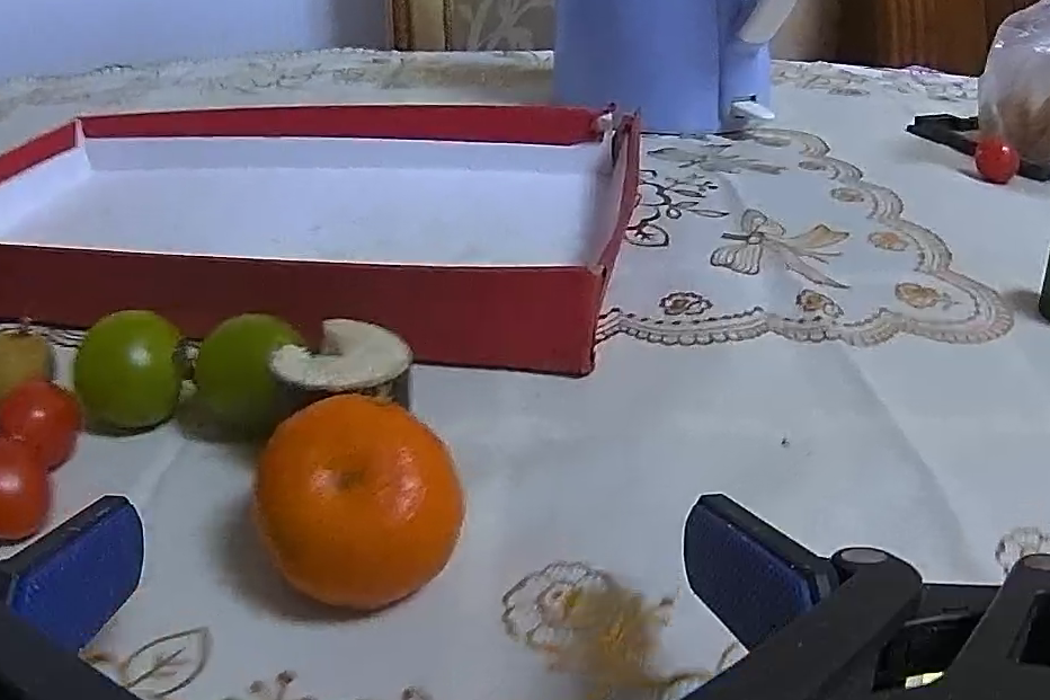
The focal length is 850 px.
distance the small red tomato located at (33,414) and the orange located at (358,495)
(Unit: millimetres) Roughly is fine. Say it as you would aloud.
one hundred six millimetres
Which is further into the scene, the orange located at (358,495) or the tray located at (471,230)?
the tray
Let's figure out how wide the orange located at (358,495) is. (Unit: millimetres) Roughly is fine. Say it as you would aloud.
forty-two millimetres
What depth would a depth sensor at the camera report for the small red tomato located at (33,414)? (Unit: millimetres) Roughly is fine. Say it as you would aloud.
two hundred twelve millimetres
